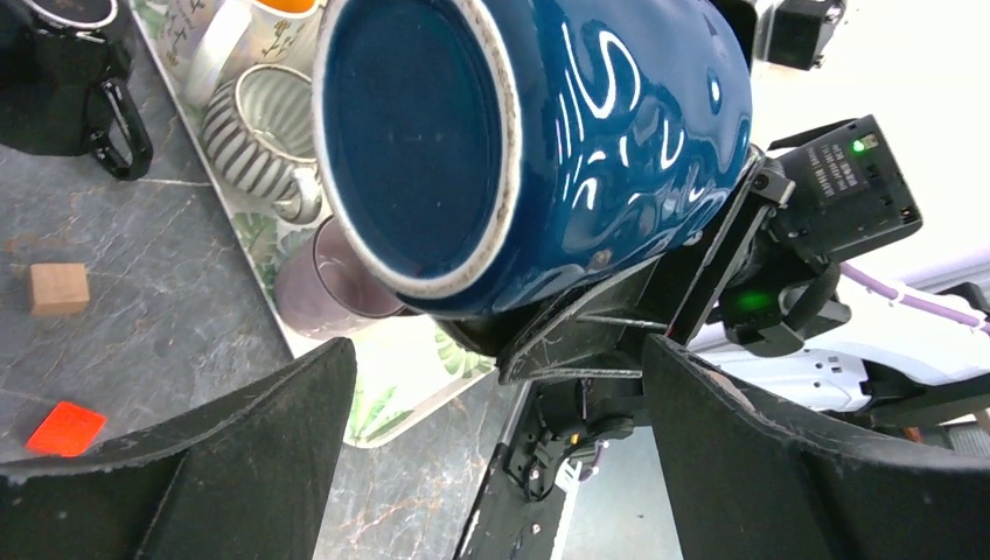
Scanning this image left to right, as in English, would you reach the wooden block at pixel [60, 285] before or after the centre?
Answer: before
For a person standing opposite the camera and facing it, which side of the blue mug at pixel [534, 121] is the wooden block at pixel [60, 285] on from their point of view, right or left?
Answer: right
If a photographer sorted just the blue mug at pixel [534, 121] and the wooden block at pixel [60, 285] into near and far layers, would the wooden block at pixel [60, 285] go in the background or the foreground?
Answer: the background
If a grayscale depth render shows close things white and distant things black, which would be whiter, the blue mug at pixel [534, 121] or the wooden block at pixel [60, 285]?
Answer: the blue mug
